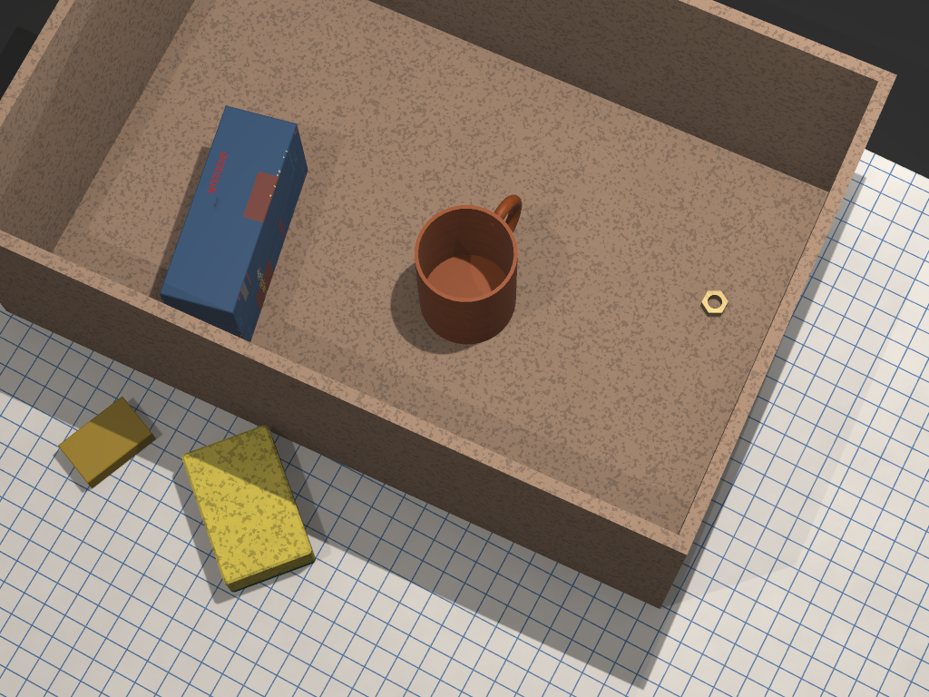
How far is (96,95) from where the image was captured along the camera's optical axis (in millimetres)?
1550

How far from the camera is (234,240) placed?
1.498 metres

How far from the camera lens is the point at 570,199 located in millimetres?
1610

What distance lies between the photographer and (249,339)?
1569mm

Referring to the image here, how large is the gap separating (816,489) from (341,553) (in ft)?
1.281

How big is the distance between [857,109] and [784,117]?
80mm

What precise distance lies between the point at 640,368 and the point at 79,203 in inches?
19.66

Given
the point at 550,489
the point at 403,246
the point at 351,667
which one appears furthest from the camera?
the point at 403,246

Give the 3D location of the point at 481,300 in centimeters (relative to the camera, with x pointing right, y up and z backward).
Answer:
(1.3, 3.7, -147.1)

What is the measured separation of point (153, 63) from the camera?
1642mm

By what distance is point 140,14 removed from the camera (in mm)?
1566

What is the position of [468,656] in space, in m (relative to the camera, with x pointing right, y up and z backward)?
(0.003, -0.245, -1.497)

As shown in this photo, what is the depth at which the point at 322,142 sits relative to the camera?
5.345 ft

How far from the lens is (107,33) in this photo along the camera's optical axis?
1.517 metres

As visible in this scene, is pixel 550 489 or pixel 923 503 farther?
pixel 923 503

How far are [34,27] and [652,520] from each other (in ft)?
4.088

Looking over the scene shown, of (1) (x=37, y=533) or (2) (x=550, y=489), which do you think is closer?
(2) (x=550, y=489)
